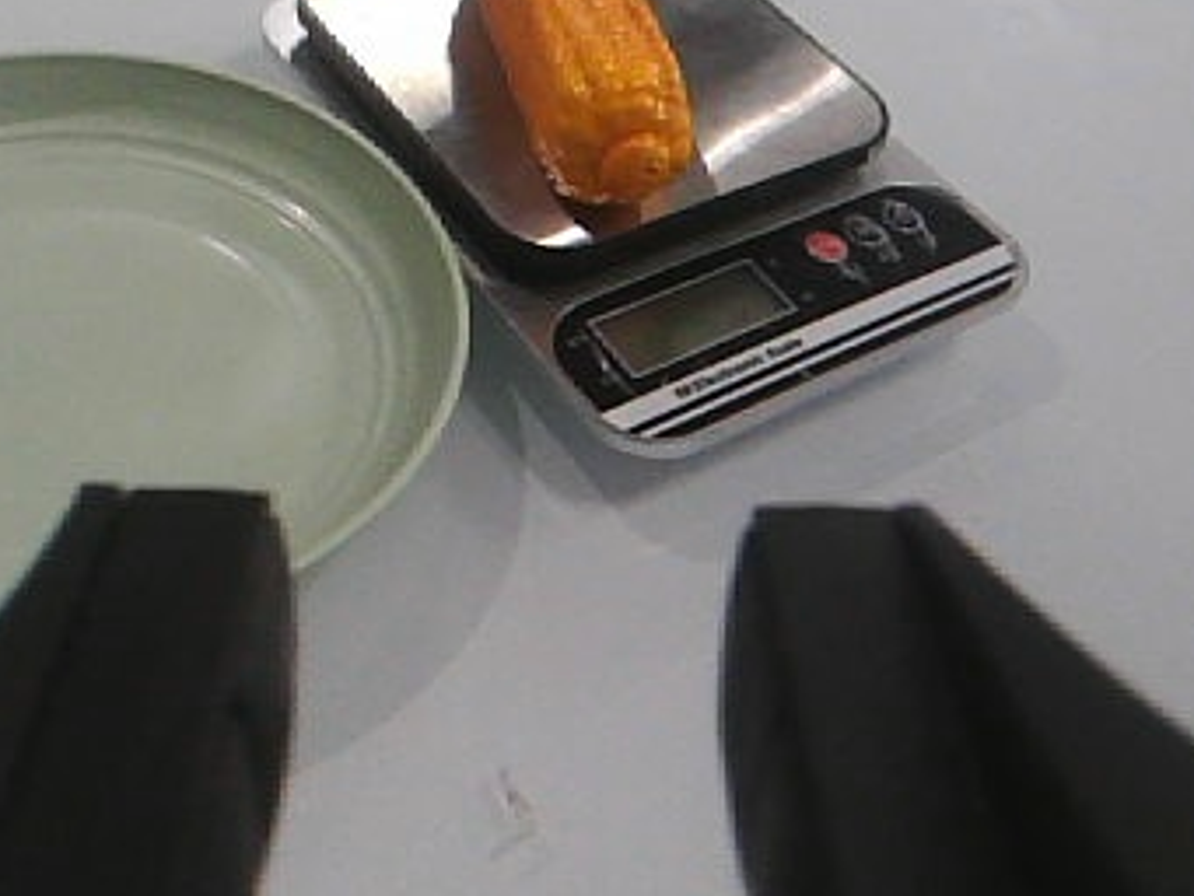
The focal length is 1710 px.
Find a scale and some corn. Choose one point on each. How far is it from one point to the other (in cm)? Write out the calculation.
Scale: at (684, 313), depth ≈ 44.5 cm
Corn: at (593, 68), depth ≈ 43.1 cm
Gap in the image plane ≈ 6.7 cm
Depth gap = 44.5 − 43.1 = 1.4 cm
Total distance = √(gap in the image plane² + depth gap²) = √(6.7² + 1.4²) = 6.8 cm
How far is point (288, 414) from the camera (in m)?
0.42
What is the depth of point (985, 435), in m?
0.46
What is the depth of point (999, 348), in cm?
48.6
